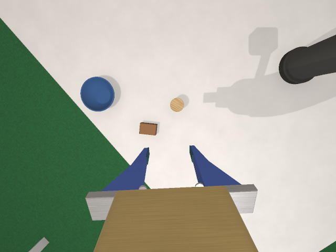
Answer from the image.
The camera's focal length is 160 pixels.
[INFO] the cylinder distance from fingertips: 24.2 centimetres.
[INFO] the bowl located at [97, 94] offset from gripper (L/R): Left 19.5 centimetres.
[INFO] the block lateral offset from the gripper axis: Left 5.1 centimetres.
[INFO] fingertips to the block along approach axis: 25.1 centimetres.
